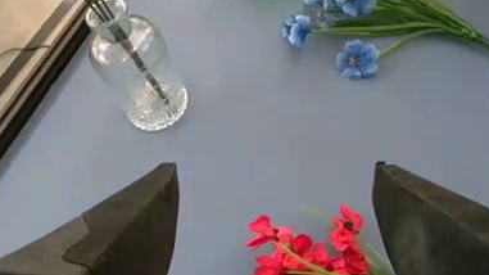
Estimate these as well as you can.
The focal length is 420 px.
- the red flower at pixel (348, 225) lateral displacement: right 7.0 centimetres
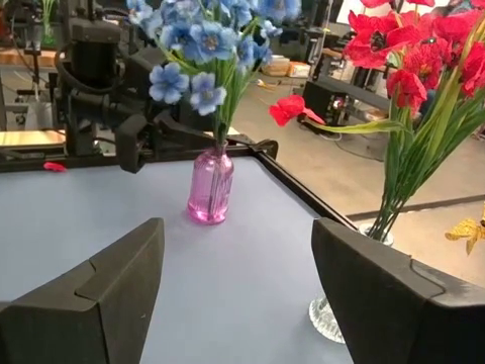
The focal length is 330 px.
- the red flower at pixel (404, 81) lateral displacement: right 9.9 centimetres
